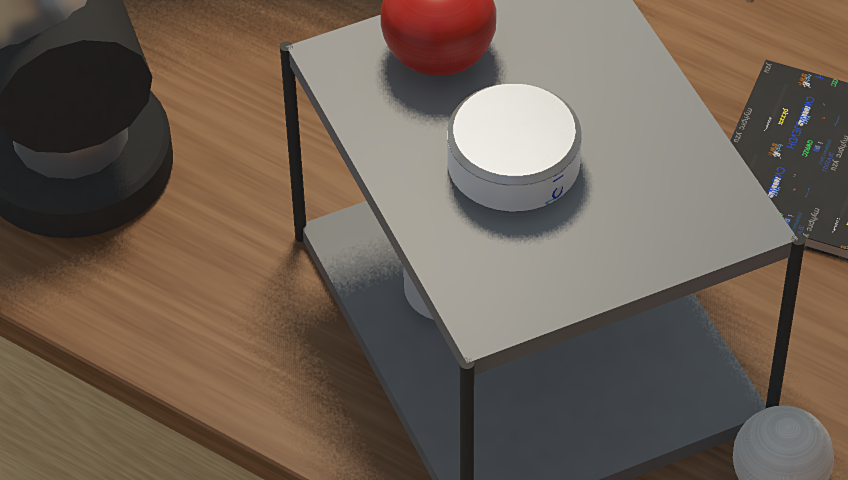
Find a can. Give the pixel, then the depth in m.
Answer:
(514,147), 1.662 m

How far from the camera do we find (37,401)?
2.876 meters

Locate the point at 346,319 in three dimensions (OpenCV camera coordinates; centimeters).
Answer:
(-5.5, 5.6, 187.5)

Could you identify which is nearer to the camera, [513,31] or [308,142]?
[513,31]

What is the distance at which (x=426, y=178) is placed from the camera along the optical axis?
5.553 feet

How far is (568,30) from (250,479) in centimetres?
114.5

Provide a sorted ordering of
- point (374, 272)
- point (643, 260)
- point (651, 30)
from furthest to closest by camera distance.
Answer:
point (374, 272) > point (651, 30) > point (643, 260)

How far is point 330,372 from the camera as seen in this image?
184.9 centimetres

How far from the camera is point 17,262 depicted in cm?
191.4

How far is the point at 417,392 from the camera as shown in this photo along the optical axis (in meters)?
1.819

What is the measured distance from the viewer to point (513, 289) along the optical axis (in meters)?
1.636

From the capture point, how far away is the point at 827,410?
1824 mm

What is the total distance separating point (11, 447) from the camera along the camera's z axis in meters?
2.839

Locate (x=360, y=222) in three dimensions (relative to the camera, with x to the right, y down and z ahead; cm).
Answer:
(-4.6, -1.3, 191.3)

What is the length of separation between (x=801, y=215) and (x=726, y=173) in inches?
9.41

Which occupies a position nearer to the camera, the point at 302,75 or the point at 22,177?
the point at 302,75

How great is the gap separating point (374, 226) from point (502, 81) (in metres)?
0.211

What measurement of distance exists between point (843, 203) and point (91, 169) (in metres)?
0.545
